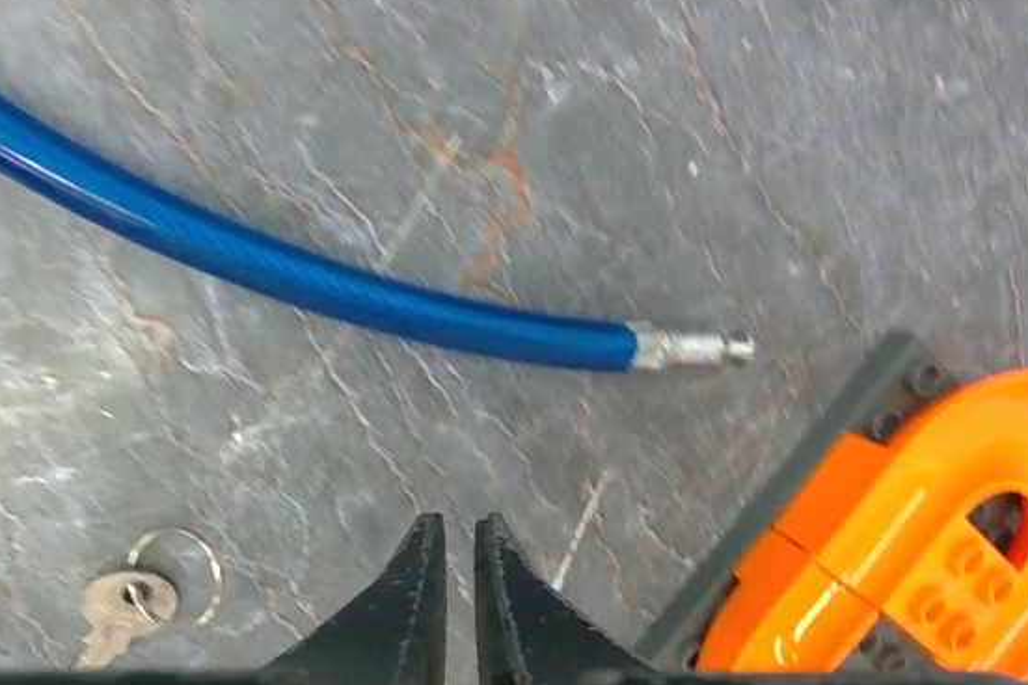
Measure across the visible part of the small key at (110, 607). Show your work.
Physical size ≈ 1.6 cm
Endpoints: (93, 583), (133, 640)
Size in the image = sqrt((133 - 93)^2 + (640 - 583)^2) = 70 px
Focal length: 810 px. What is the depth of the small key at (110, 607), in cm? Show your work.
Distance from the camera = focal length * physical size / size in the image = 810 * 1.6 / 70 = 18.5 cm
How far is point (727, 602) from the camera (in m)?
0.211
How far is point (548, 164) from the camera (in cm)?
17.7
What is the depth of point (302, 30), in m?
0.156
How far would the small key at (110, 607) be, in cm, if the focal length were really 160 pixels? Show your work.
Distance from the camera = focal length * physical size / size in the image = 160 * 1.6 / 70 = 3.7 cm
